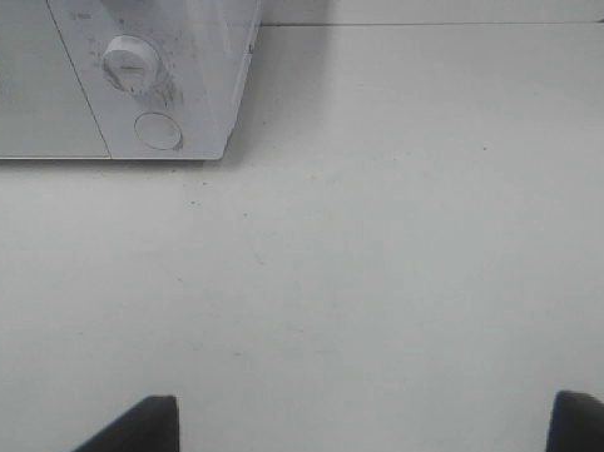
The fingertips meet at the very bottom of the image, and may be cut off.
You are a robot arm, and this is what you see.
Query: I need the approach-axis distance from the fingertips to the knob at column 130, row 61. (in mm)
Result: 360 millimeters.
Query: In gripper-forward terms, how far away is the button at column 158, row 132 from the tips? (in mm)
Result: 410 millimeters forward.
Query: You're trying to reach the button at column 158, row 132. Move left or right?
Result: Left!
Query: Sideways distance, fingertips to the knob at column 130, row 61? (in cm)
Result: Looks like 15.2 centimeters to the left.
